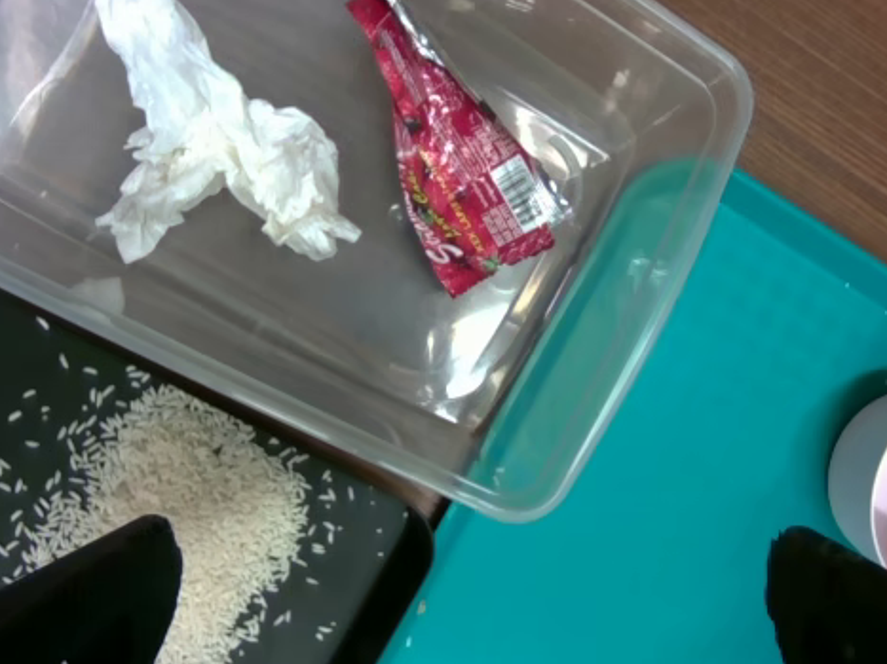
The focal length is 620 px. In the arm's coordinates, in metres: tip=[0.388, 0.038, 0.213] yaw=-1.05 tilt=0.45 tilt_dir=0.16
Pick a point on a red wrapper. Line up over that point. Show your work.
Red wrapper: at (481, 200)
Where the gripper would land: (399, 383)
Error right in the image ≈ 0.035 m
Error up in the image ≈ 0.088 m
Image right, in the arm's axes = (cos(yaw), sin(yaw)) = (cos(-1.05), sin(-1.05)) = (0.498, -0.867)
Image up, in the arm's axes = (-sin(yaw), cos(yaw)) = (0.867, 0.498)
Move = error right · image right + error up · image up = 0.035 · (0.498, -0.867) + 0.088 · (0.867, 0.498) = (0.094, 0.013) m
New position = tip + move = (0.388, 0.038) + (0.094, 0.013) = (0.482, 0.051) m
Length of the move = √(0.094² + 0.013²) = 0.095 m
Lined up before moving (within 0.02 m)? 0.095 ≥ 0.02, so no
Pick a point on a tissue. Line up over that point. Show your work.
Tissue: at (219, 141)
Where the gripper would land: (399, 383)
Error right in the image ≈ -0.075 m
Error up in the image ≈ 0.103 m
Image right, in the arm's axes = (cos(yaw), sin(yaw)) = (cos(-1.05), sin(-1.05)) = (0.498, -0.867)
Image up, in the arm's axes = (-sin(yaw), cos(yaw)) = (0.867, 0.498)
Move = error right · image right + error up · image up = -0.075 · (0.498, -0.867) + 0.103 · (0.867, 0.498) = (0.052, 0.116) m
New position = tip + move = (0.388, 0.038) + (0.052, 0.116) = (0.440, 0.154) m
Length of the move = √(0.052² + 0.116²) = 0.127 m
Lined up before moving (within 0.02 m)? 0.127 ≥ 0.02, so no
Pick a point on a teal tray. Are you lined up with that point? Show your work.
Teal tray: at (612, 587)
Where the gripper would land: (399, 383)
Error right in the image ≈ 0.116 m
Error up in the image ≈ -0.113 m
Image right, in the arm's axes = (cos(yaw), sin(yaw)) = (cos(-1.05), sin(-1.05)) = (0.498, -0.867)
Image up, in the arm's axes = (-sin(yaw), cos(yaw)) = (0.867, 0.498)
Move = error right · image right + error up · image up = 0.116 · (0.498, -0.867) + (-0.113) · (0.867, 0.498) = (-0.040, -0.157) m
New position = tip + move = (0.388, 0.038) + (-0.040, -0.157) = (0.348, -0.119) m
Length of the move = √((-0.040)² + (-0.157)²) = 0.162 m
Lined up (within 0.02 m)? 0.162 ≥ 0.02, so no
